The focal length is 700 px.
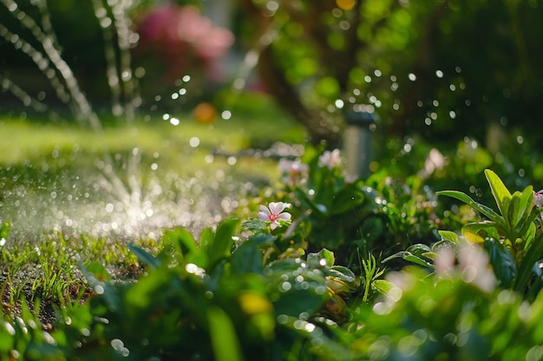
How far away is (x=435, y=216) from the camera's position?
8.78 feet

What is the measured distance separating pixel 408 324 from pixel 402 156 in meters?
2.62

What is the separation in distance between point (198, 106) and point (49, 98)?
6.67 ft

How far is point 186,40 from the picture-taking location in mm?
10016

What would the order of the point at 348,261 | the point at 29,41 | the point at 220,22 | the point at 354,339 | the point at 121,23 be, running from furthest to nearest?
the point at 220,22
the point at 121,23
the point at 29,41
the point at 348,261
the point at 354,339

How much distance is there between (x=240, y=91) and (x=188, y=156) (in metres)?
7.72

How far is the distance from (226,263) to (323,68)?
602 cm

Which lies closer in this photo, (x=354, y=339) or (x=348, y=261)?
(x=354, y=339)

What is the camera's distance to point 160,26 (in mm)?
9547

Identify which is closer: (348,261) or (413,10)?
(348,261)

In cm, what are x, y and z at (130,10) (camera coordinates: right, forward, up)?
(-190, 941, 229)

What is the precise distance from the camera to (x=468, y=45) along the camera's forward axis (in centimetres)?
617

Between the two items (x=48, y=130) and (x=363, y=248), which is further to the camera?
(x=48, y=130)

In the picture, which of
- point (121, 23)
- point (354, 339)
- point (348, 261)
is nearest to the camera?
point (354, 339)

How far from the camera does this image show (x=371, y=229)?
238 centimetres

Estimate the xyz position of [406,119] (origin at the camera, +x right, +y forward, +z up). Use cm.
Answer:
(96, 499, 44)

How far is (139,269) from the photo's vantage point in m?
2.10

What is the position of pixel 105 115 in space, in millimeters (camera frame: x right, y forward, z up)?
(-1841, 7746, 721)

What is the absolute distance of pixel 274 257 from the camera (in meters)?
2.00

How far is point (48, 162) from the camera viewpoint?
3.85 meters

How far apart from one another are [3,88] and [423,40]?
15.8ft

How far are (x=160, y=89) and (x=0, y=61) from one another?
209 cm

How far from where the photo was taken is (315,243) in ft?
7.62
